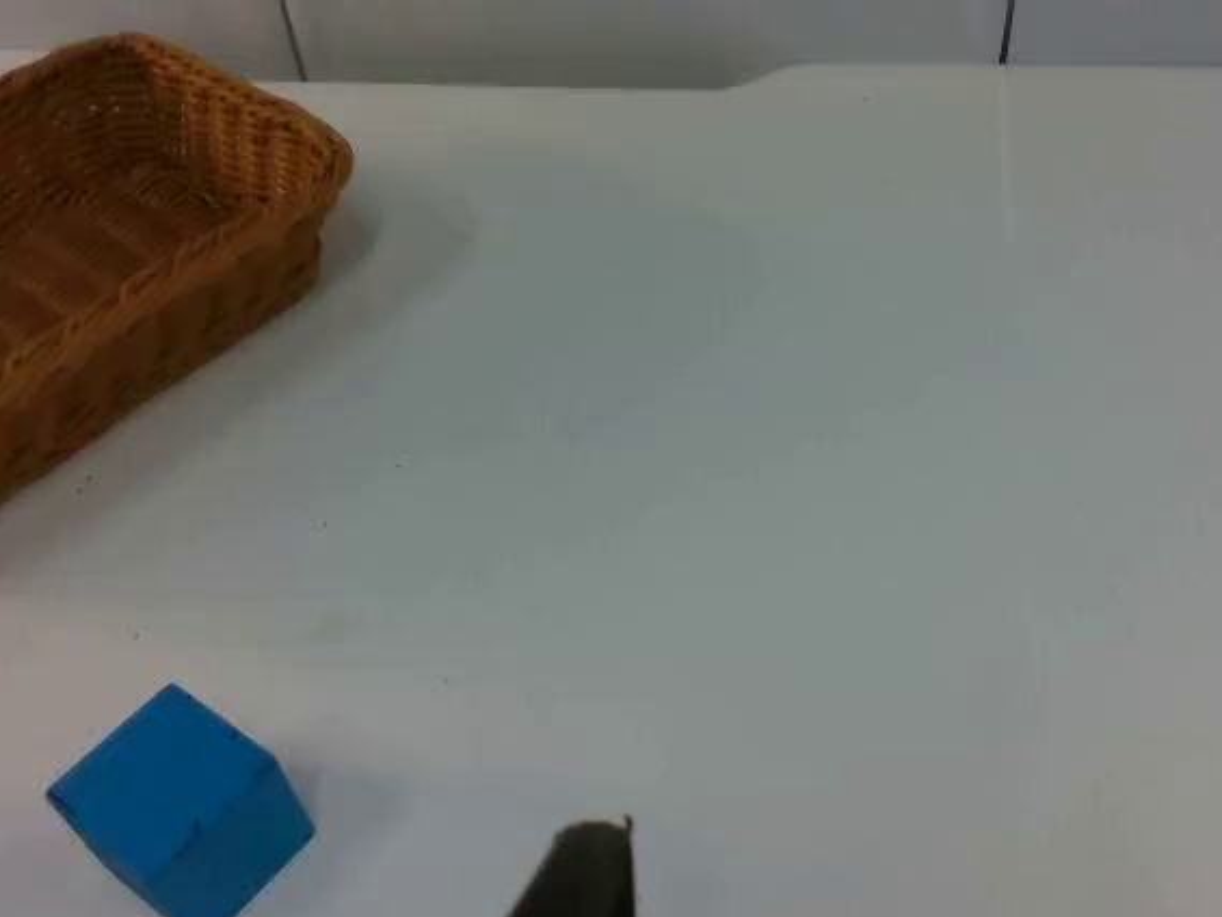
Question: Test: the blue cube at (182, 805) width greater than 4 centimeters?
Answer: Yep

